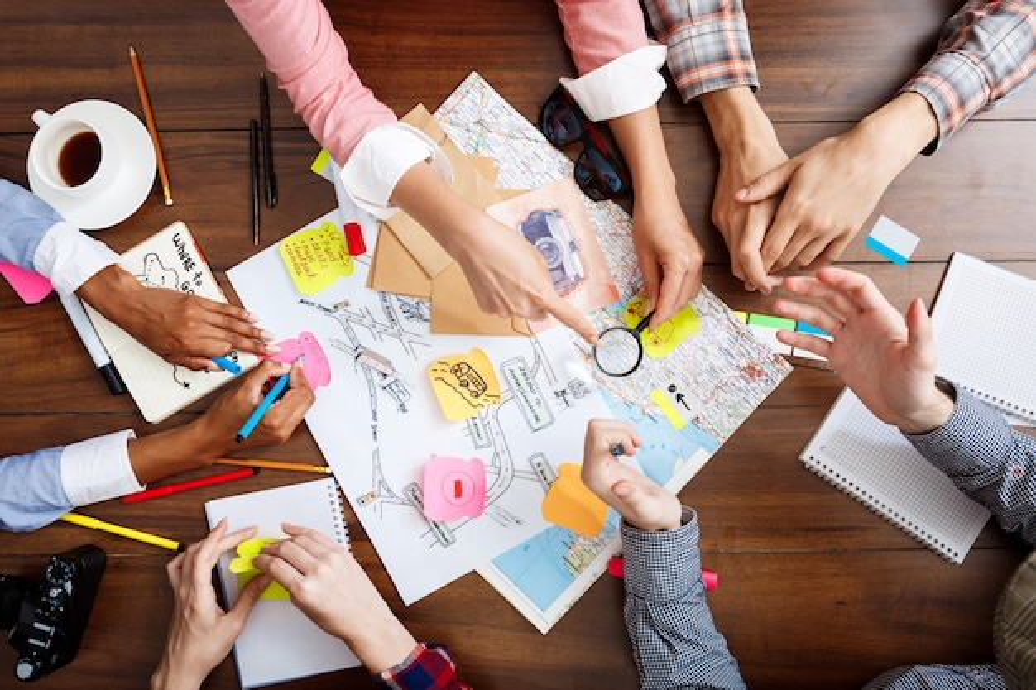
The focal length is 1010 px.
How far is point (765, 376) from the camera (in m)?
1.068
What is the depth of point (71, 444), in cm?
109.1
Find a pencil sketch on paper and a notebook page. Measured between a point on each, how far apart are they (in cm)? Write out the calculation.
Pencil sketch on paper: pixel (414, 419), depth ≈ 107.5 cm
Notebook page: pixel (892, 479), depth ≈ 105.5 cm
Offset in the image plane ≈ 50.3 cm
Depth offset = 107.5 − 105.5 = 2.0 cm
Total distance = √(offset in the image plane² + depth offset²) = √(50.3² + 2.0²) = 50.3 cm
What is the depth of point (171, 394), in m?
1.091
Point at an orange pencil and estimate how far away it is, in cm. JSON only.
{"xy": [151, 123], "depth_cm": 111.7}
